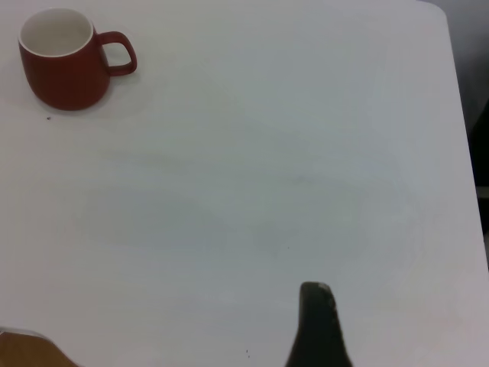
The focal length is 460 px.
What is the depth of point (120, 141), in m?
0.55
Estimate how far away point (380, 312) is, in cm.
47.1
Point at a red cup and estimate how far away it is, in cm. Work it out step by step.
Location: (61, 69)
Opposite edges: (30, 87), (96, 32)
Size in the image = √((96 − 30)² + (87 − 32)²) = 86 px
Actual size ≈ 10.2 cm
Distance = focal length × actual size / size in the image = 460 × 10.2 / 86 = 54.6 cm
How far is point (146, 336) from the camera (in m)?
0.44
